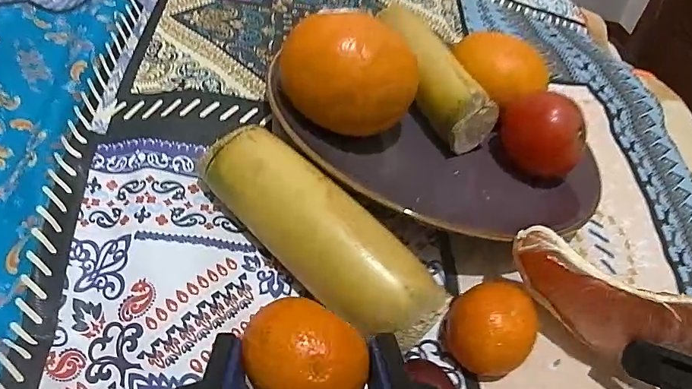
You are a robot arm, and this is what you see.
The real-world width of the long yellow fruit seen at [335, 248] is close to 1.4 inches.
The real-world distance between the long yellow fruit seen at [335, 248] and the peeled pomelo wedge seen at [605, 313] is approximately 4.4 inches.
